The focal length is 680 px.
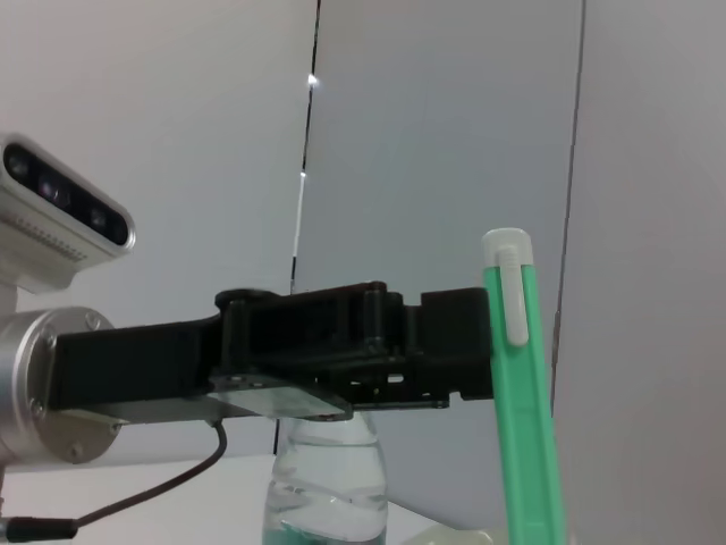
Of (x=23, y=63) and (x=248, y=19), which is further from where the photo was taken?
(x=248, y=19)

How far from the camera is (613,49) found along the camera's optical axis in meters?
0.576

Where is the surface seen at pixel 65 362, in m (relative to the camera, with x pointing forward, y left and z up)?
(0.228, 0.101, -0.029)

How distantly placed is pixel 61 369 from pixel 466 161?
52.2 cm

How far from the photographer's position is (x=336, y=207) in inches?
33.33

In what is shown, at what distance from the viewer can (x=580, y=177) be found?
58.7 cm

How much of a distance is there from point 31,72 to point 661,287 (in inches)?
24.84

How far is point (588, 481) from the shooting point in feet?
1.823

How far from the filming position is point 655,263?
20.83 inches

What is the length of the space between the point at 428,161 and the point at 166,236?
0.313 metres

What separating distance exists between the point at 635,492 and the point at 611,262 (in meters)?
0.177

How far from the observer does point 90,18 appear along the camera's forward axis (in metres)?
0.737

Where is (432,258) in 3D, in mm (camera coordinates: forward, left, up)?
(712, -64, 16)

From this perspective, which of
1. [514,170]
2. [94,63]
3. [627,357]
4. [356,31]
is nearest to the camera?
[627,357]

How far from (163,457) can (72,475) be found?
0.109m

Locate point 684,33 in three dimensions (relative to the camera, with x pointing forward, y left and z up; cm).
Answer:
(52.9, -23.9, 18.4)

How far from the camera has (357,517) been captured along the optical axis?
31.6 centimetres

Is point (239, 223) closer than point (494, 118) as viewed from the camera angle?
No

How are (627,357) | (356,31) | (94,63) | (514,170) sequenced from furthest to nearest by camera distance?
(356,31) > (94,63) > (514,170) > (627,357)

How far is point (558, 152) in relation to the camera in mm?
607

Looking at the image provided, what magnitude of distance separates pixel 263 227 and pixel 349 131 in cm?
16.3

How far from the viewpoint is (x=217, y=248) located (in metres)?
0.834

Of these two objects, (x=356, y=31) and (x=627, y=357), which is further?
(x=356, y=31)
